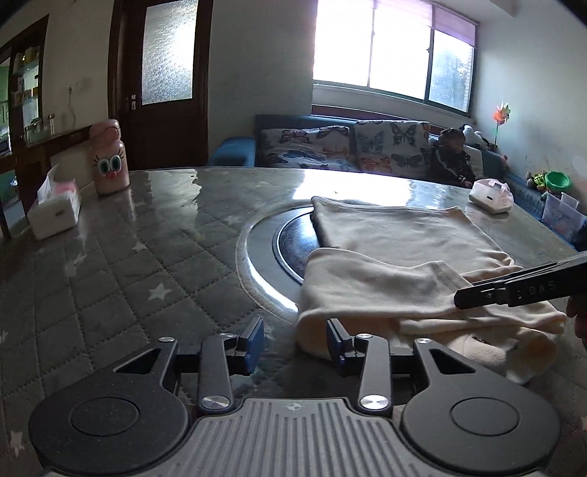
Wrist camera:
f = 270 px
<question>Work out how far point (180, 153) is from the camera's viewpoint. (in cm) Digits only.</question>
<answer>201.7</answer>
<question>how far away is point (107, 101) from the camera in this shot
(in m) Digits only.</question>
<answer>1.536</answer>
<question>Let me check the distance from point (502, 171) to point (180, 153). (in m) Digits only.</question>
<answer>2.958</answer>
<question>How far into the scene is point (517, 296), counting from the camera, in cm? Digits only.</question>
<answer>15.3</answer>
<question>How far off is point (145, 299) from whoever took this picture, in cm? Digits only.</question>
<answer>22.5</answer>
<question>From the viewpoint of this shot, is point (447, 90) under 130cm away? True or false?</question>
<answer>false</answer>
